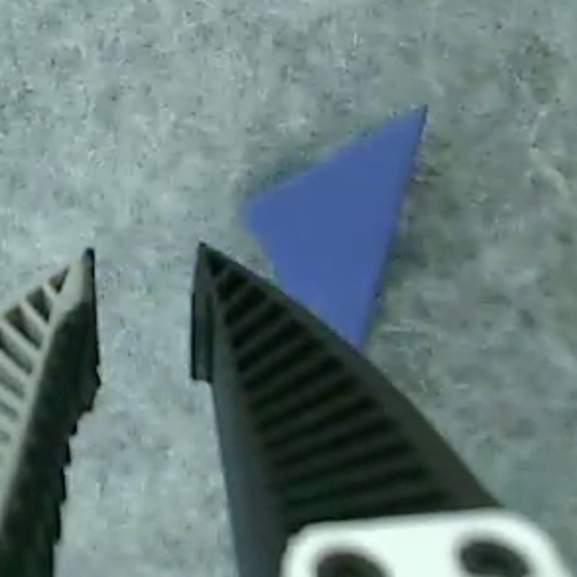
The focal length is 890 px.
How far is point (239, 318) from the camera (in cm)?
11.7
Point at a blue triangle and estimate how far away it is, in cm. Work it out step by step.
Position in the image: (323, 227)
Endpoints: (265, 192), (395, 229)
Size in the image = sqrt((395 - 265)^2 + (229 - 192)^2) = 135 px
Physical size: about 3.0 cm
Distance from the camera = focal length * physical size / size in the image = 890 * 3.0 / 135 = 19.8 cm
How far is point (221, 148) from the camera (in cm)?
21.1
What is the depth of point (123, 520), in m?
0.20
